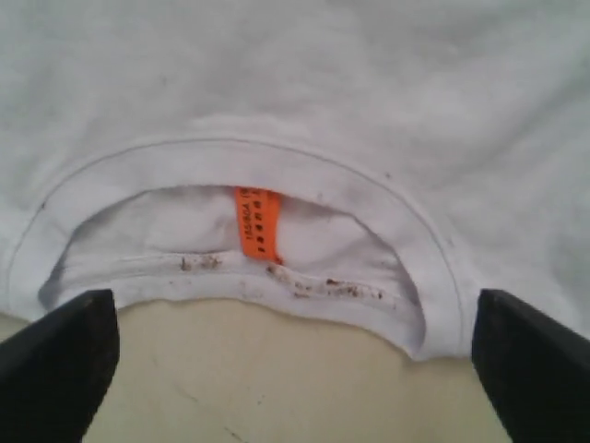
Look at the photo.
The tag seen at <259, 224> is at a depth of 7 inches.
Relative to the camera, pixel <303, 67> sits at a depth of 7 inches.
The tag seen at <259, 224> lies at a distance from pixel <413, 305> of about 3 inches.
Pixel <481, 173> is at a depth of 7 inches.
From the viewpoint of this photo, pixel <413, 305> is 8 inches away.
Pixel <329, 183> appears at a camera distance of 7 inches.
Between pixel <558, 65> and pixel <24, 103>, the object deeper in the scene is pixel <24, 103>.
